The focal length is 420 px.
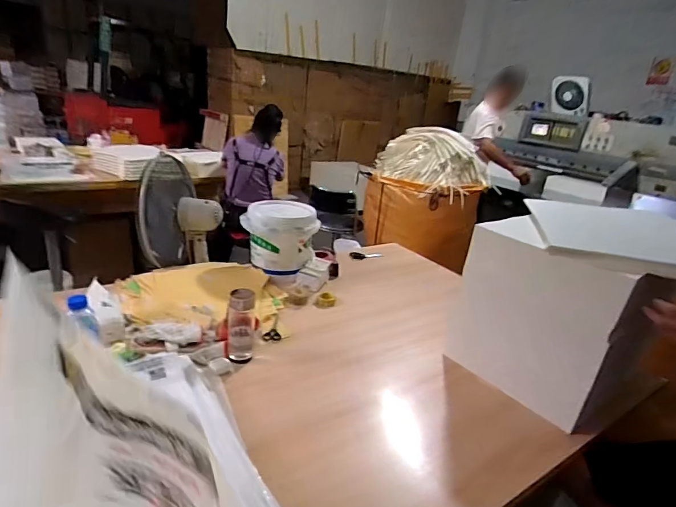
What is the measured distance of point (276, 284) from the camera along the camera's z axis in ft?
4.79

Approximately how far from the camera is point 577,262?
3.109 feet

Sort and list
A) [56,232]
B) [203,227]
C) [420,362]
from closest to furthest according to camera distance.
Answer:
[420,362]
[203,227]
[56,232]

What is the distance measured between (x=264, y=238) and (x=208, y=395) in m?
0.62

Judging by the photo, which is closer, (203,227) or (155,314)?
(155,314)

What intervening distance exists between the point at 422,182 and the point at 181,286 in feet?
5.63

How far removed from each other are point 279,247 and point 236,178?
1274mm

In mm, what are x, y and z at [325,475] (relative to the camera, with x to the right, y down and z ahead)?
(-29, 500, 953)

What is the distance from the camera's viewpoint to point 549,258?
1003mm

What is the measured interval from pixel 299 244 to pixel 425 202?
3.867 feet

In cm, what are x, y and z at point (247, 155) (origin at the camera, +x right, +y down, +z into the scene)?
(-54.3, -58.7, 252.5)

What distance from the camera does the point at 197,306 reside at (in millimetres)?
1257

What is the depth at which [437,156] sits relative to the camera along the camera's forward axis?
2.61 m

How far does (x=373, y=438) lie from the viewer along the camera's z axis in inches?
37.68

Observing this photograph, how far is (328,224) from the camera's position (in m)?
2.85

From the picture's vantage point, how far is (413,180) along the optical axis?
2649 mm

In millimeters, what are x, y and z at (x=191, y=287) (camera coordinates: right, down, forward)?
(-465, 109, 1341)

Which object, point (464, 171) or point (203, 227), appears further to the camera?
point (464, 171)

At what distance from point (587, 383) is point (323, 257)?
979 mm

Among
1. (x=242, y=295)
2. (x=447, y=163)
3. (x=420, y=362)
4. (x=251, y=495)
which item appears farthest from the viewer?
(x=447, y=163)

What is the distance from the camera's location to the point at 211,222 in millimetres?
1540

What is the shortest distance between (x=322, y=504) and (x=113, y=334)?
2.127 ft

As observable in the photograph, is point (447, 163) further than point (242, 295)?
Yes
